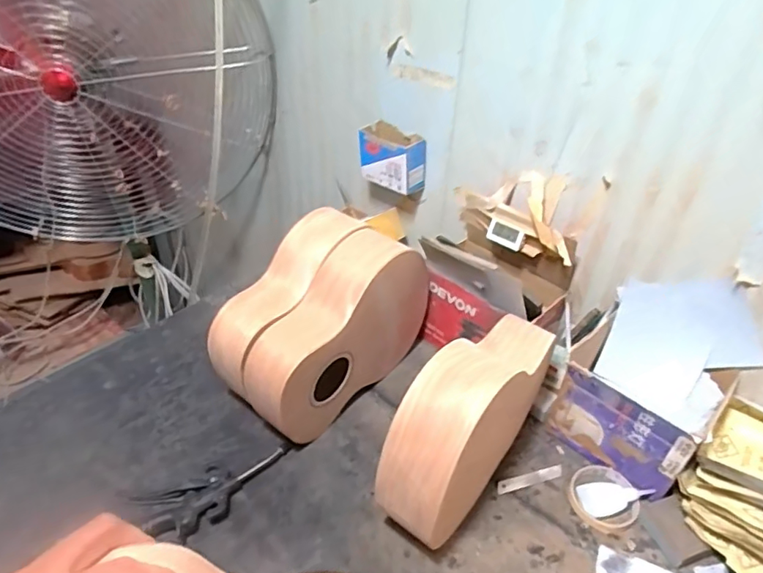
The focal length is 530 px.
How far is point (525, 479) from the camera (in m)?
0.709
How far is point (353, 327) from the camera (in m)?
0.690
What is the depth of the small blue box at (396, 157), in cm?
89.8
